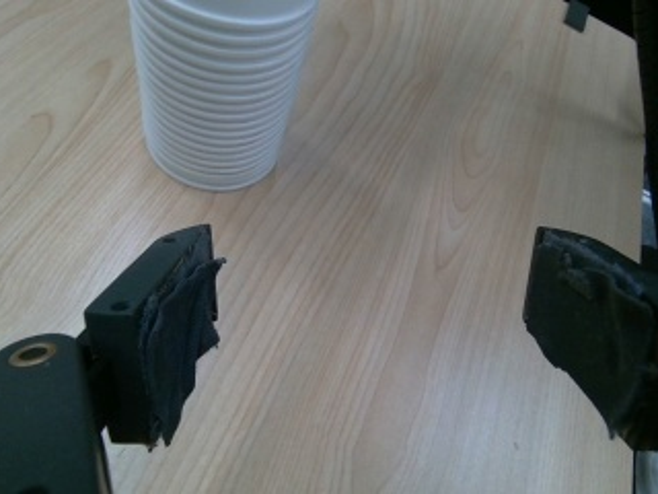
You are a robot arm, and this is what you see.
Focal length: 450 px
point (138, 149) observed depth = 0.234 meters
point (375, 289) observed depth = 0.232 meters
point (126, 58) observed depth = 0.261 meters
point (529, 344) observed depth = 0.241 meters
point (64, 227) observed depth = 0.205 meters
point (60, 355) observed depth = 0.064 meters
